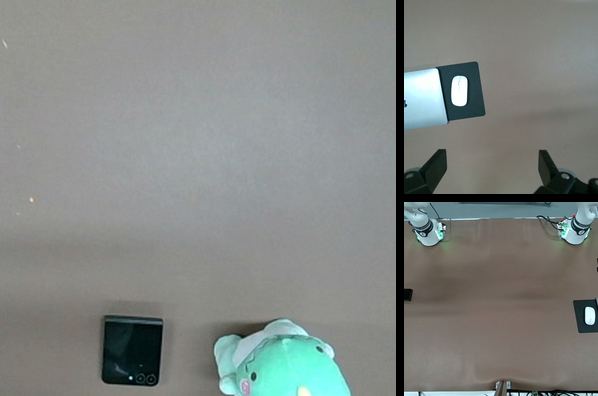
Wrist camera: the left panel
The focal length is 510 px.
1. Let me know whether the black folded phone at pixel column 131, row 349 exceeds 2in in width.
yes
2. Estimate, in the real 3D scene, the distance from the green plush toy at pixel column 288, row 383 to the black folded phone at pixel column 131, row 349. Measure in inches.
I'd say 8.7in.
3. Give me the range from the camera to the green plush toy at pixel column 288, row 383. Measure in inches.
It's about 17.6in away.
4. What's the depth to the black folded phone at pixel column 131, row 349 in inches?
Roughly 24.0in from the viewpoint.
